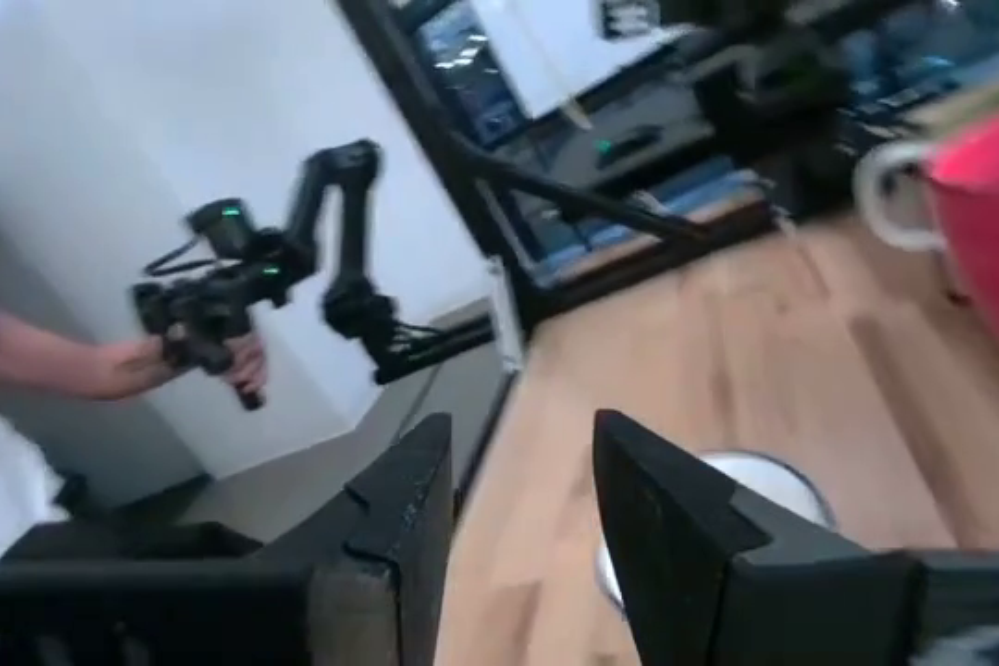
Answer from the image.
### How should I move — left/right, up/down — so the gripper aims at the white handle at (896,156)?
240 millimeters to the right and 31 millimeters up

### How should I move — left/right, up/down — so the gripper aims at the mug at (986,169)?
221 millimeters to the right and 32 millimeters up

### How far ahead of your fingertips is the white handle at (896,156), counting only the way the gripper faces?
~270 millimeters

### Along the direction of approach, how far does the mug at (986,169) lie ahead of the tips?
~181 millimeters

